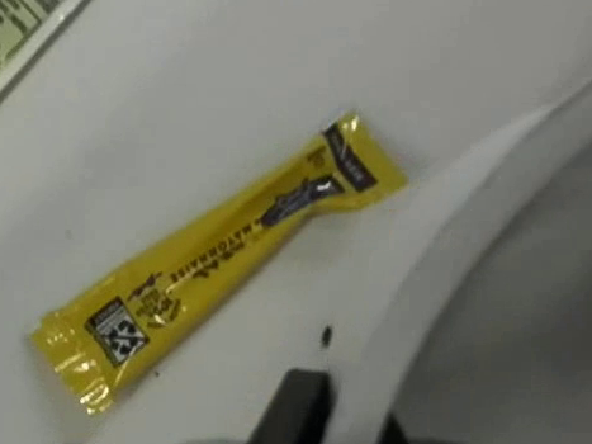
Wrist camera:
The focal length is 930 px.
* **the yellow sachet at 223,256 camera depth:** 25.4 centimetres
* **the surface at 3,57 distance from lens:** 21.7 centimetres
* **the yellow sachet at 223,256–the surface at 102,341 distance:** 4.0 centimetres
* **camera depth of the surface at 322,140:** 26.2 centimetres
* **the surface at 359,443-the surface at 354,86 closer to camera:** the surface at 359,443
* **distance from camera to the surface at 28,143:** 22.5 centimetres
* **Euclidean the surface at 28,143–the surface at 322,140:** 8.1 centimetres
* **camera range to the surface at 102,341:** 24.2 centimetres
